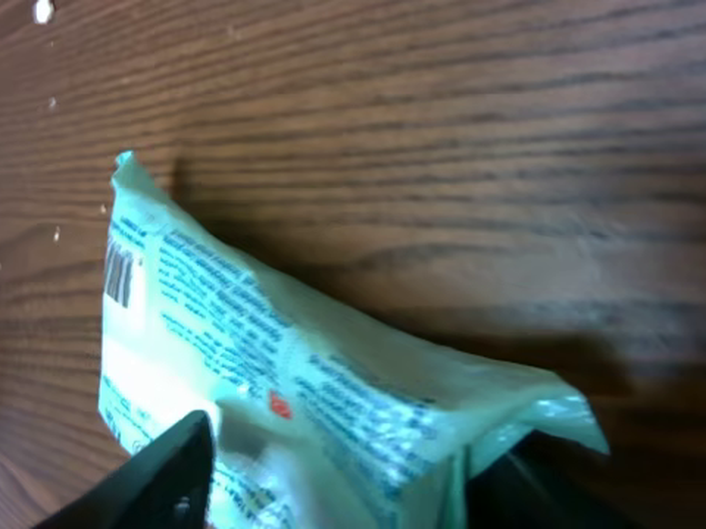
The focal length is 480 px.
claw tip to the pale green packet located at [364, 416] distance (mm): 22
